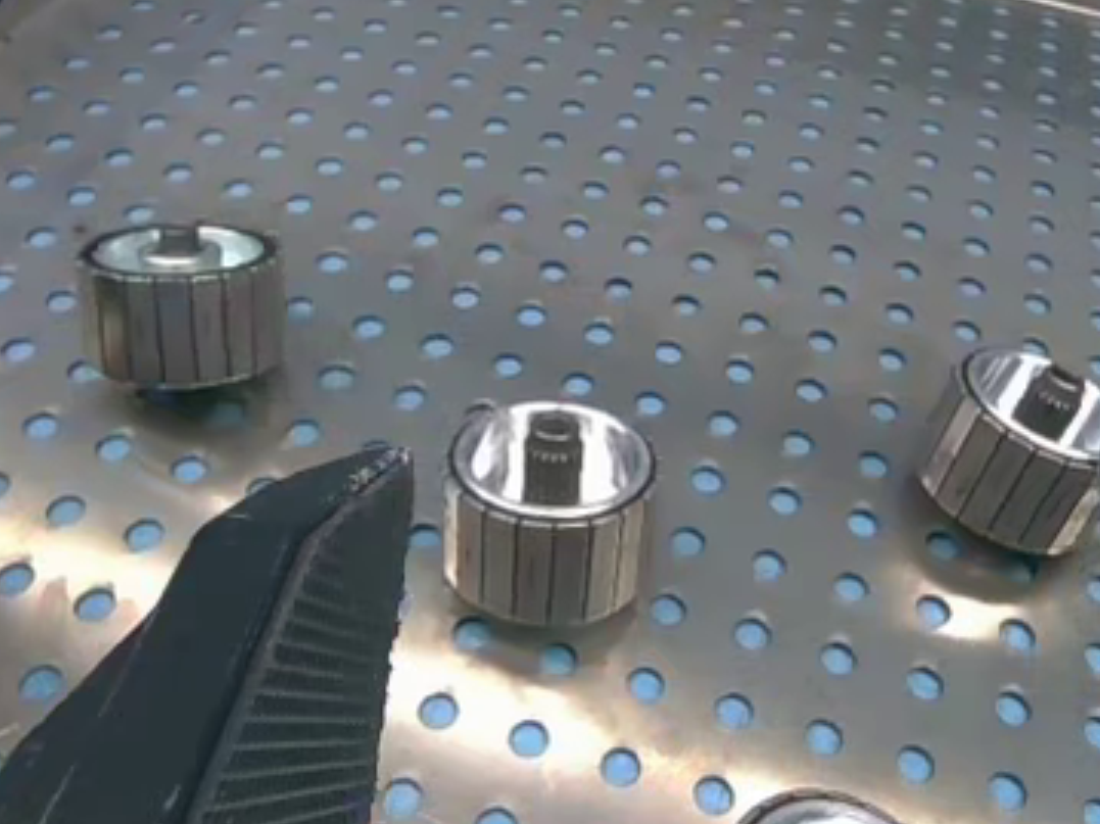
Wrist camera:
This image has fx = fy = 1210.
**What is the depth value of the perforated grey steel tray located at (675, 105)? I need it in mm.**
350 mm.

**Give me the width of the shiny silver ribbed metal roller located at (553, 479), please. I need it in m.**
0.036 m.

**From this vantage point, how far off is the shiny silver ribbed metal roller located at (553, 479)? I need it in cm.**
20.9 cm.

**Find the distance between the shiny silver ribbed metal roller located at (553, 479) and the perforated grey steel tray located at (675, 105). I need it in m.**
0.171 m.

